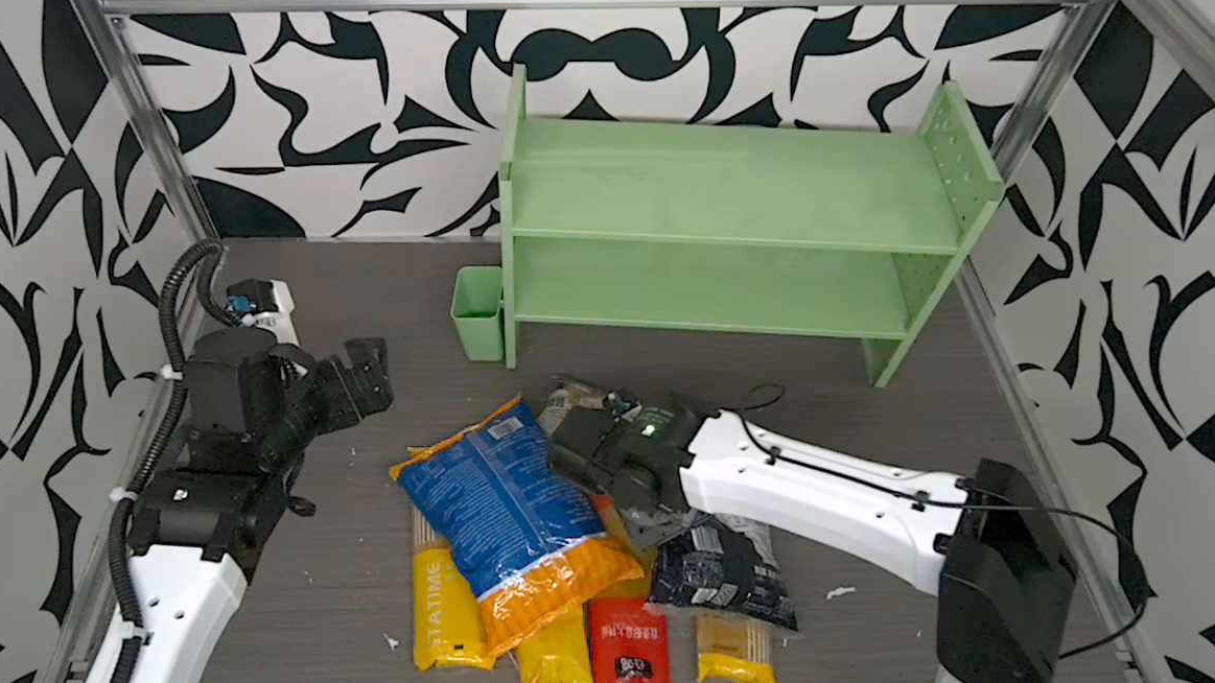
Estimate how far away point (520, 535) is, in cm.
82.9
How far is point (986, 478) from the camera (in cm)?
48.9
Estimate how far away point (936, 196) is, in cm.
92.1
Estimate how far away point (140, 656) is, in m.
0.452
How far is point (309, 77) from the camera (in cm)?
105.5
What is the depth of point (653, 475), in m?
0.582
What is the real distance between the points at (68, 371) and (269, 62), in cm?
45.8
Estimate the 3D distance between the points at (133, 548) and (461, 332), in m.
0.568
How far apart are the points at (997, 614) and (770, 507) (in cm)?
14.5
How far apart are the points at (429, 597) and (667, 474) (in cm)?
39.4
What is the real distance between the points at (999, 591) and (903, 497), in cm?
7.3
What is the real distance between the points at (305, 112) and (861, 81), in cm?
76.2
